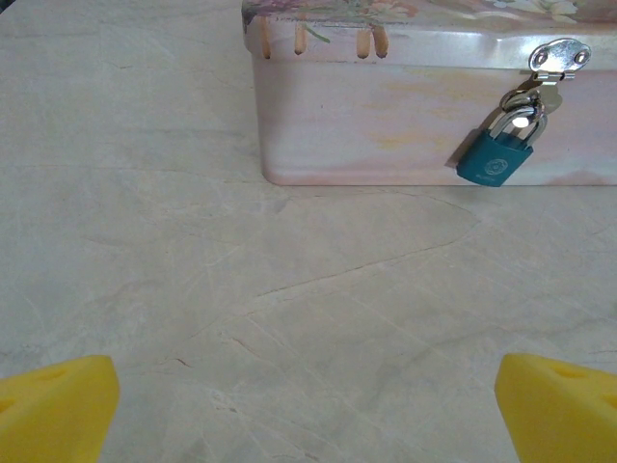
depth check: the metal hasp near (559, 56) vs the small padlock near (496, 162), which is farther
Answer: The small padlock.
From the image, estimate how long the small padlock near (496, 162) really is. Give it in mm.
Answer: Approximately 43 mm.
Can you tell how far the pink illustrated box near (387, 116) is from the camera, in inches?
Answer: Approximately 6.6 in.
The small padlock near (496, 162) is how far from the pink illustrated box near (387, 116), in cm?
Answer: Approximately 5.9 cm.
